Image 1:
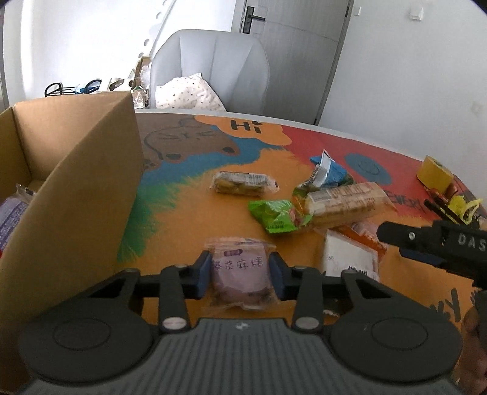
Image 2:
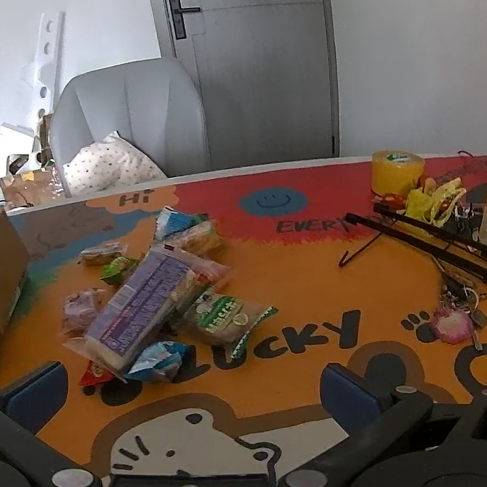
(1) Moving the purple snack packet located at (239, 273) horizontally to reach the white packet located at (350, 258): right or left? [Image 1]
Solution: right
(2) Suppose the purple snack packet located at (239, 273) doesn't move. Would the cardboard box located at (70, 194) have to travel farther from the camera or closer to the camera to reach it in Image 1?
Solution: farther
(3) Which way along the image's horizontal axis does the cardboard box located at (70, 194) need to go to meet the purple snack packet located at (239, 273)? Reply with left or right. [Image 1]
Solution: right
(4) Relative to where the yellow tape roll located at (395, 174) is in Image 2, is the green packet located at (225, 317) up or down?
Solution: down
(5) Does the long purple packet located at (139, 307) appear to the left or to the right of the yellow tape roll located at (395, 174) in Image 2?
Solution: left
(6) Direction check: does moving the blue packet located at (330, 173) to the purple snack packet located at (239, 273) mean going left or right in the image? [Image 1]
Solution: left
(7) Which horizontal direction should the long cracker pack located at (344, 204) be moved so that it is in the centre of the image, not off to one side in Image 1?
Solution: left
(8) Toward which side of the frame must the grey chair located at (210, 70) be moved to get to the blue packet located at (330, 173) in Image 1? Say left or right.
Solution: right
